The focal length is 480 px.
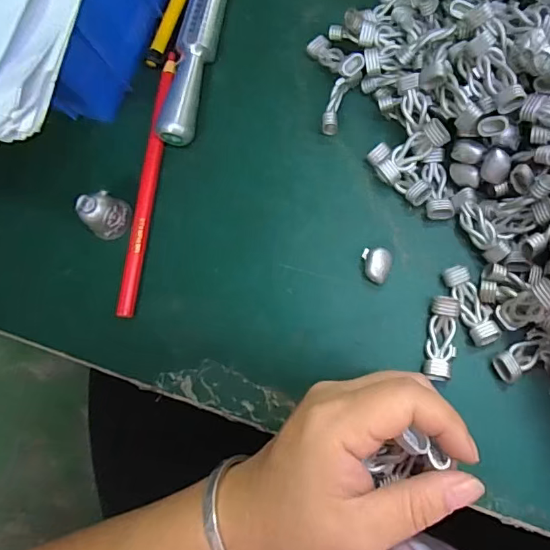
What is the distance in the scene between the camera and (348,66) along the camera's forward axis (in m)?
0.278

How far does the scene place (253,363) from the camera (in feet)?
0.937

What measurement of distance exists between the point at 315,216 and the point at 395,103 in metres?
0.083

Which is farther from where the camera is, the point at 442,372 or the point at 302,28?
the point at 302,28

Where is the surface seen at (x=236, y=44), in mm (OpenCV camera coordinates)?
(-24, -154, 318)

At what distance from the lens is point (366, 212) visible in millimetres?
288

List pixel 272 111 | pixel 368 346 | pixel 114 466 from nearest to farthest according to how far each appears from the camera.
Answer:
pixel 368 346, pixel 272 111, pixel 114 466

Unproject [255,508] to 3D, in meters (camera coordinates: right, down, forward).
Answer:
(-0.007, 0.101, 0.223)

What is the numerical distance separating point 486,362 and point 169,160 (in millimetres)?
226

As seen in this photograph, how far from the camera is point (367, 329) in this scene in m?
0.278

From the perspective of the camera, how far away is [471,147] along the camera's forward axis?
260 millimetres

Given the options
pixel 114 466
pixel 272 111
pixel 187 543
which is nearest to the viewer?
pixel 187 543

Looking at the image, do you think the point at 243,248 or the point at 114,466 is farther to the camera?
the point at 114,466

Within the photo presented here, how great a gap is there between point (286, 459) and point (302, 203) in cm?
14.8

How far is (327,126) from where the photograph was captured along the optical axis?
11.44 inches

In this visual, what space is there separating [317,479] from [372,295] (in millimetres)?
110

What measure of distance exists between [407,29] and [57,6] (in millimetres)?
186

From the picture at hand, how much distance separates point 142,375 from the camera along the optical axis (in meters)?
0.297

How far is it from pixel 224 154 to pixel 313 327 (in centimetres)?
12.1

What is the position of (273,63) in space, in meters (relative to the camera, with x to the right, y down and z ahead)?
(0.000, -0.140, 0.313)

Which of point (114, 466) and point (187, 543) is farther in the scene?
point (114, 466)

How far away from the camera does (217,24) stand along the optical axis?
312 millimetres

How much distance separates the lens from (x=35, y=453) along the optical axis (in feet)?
3.687
